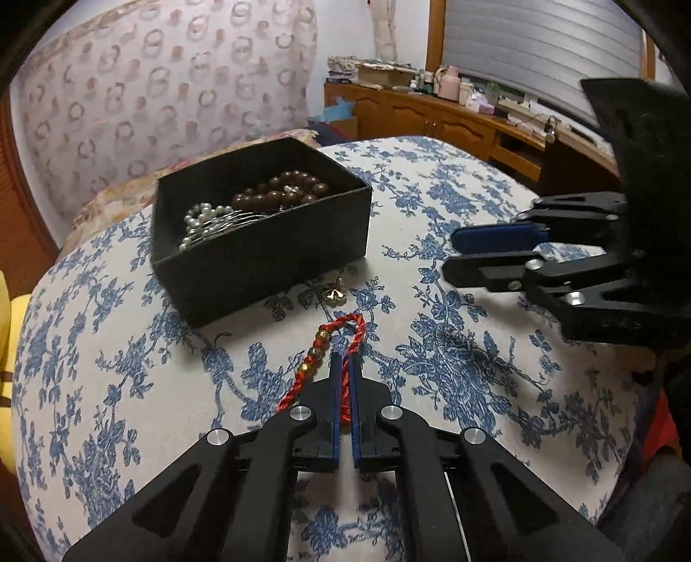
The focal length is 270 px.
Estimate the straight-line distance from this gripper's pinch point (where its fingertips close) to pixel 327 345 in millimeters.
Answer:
18

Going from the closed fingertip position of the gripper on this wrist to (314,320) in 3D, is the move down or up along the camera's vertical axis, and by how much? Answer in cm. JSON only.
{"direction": "up", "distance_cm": 2.0}

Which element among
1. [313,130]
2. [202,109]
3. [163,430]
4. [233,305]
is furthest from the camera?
[202,109]

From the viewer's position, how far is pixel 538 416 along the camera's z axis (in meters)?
0.113

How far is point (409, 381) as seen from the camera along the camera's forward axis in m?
0.132

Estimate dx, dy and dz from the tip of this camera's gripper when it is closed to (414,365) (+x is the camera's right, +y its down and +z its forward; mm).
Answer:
(38, 4, 7)

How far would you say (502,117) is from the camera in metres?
1.080

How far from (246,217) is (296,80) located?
2.126 meters

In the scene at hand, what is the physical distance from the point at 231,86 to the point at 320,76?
29.61 inches

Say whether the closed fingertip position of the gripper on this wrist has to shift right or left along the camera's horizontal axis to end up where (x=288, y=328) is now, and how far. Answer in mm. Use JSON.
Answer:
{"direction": "left", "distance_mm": 32}

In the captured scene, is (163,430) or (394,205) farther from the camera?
(394,205)

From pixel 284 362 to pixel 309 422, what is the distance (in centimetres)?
6.6

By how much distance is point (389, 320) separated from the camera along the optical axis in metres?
0.156

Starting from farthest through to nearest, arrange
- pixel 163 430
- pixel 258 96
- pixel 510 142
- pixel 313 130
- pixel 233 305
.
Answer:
pixel 258 96 → pixel 313 130 → pixel 510 142 → pixel 233 305 → pixel 163 430

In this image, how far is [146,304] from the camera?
0.514 ft

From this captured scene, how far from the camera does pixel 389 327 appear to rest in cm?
15.3

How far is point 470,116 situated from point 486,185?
44.15 inches

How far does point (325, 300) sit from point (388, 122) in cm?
172.0

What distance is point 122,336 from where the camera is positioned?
138mm

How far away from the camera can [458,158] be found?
344 mm

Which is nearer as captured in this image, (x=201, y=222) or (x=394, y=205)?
(x=201, y=222)

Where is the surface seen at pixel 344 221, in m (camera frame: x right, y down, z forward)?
(0.000, -0.043, 0.153)

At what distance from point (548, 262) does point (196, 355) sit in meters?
0.190

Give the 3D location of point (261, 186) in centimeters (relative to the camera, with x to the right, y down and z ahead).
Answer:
(-7.8, -10.0, 22.4)

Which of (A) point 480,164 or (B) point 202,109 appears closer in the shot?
(A) point 480,164

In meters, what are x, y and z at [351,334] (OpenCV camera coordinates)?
(0.004, 0.023, 0.150)

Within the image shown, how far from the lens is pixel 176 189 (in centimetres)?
18.2
